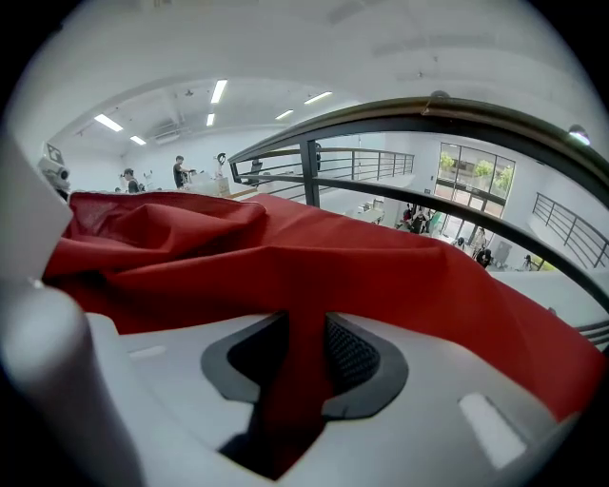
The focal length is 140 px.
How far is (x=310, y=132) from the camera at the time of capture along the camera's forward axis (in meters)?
0.459

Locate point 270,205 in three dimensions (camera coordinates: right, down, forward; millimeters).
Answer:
(-103, -101, 396)

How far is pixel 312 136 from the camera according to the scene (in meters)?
0.465

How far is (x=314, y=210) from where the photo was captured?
0.342 meters

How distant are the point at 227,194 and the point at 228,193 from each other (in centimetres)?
1.5

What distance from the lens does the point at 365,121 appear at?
303mm

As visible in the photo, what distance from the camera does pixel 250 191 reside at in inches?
28.79

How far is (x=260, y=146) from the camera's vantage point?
0.790m

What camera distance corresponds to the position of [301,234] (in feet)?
0.881

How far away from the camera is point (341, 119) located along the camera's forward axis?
34.7cm

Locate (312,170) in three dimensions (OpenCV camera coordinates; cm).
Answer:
(2.3, -29.2, 56.0)

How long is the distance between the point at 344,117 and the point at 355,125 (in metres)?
0.041

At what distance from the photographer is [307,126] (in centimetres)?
45.0

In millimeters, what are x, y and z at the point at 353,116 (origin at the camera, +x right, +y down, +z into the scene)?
(130, -348, 316)
